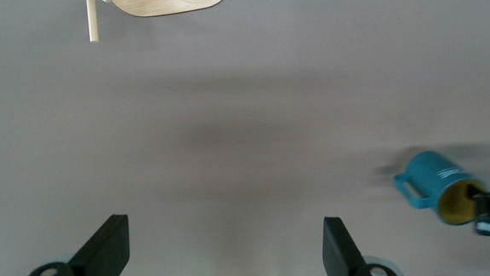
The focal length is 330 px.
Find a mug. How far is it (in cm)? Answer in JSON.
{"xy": [441, 184], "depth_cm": 48.3}
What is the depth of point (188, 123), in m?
0.585
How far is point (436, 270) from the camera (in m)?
0.687
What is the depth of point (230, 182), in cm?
61.8
